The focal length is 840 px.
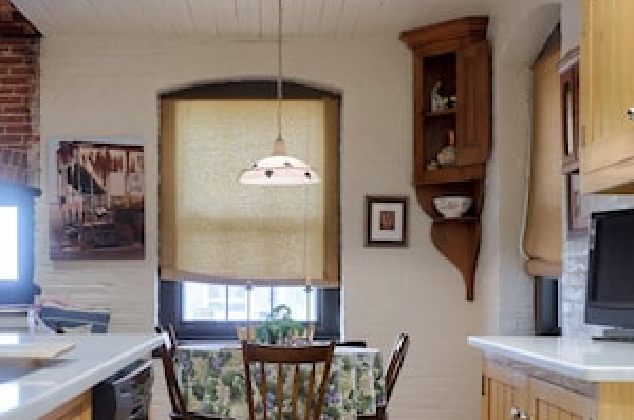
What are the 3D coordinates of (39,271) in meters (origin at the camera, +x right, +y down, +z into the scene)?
(-1.85, 0.40, 5.42)

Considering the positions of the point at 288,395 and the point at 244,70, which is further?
the point at 244,70

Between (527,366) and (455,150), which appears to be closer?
(527,366)

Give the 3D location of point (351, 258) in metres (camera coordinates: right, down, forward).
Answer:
(0.22, 0.33, 5.62)

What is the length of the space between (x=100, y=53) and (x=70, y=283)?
1544 millimetres

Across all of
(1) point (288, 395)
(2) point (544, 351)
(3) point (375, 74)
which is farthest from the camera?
(3) point (375, 74)

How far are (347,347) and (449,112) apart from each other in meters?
1.88

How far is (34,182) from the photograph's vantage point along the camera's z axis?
5428 mm

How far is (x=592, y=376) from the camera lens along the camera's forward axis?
1.84m

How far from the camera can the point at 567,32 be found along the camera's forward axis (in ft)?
13.4

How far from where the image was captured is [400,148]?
5.70 meters

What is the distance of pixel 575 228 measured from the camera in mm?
3861

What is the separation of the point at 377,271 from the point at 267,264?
73 cm

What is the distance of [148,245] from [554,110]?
2.62 m

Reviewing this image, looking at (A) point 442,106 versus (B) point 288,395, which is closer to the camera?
(B) point 288,395

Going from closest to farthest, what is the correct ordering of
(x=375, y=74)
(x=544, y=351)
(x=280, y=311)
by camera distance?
(x=544, y=351), (x=280, y=311), (x=375, y=74)

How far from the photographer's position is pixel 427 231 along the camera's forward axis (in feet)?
18.6

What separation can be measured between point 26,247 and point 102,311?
0.67 meters

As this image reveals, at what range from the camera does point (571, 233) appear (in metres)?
3.93

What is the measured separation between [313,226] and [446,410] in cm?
149

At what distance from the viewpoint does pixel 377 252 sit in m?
5.63

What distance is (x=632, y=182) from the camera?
260 cm

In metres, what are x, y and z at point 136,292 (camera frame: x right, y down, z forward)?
(-1.20, 0.55, 5.47)
